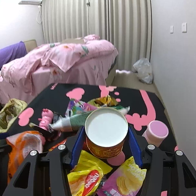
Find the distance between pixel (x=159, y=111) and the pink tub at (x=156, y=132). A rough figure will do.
About 181 mm.
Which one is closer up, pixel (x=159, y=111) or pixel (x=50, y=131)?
Pixel (x=50, y=131).
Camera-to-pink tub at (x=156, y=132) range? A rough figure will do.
About 167 mm.
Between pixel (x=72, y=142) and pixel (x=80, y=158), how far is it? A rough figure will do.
About 113 mm.
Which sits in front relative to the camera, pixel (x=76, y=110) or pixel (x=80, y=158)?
Pixel (x=80, y=158).
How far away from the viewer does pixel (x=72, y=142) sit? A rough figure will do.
About 84 mm.
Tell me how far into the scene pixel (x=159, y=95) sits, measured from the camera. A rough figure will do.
About 1216 mm.
